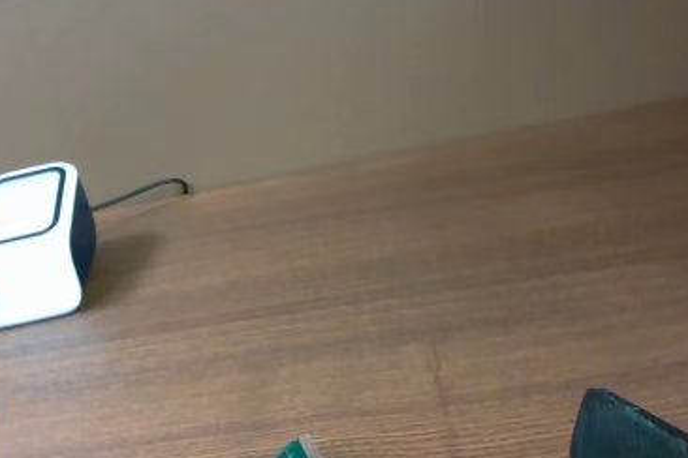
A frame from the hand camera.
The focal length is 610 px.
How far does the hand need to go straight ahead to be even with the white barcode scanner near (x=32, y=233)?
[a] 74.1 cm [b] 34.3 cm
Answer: b
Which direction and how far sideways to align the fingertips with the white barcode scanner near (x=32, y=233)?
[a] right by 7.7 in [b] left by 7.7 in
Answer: b
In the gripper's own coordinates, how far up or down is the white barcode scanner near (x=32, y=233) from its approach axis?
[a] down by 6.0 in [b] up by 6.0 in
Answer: a
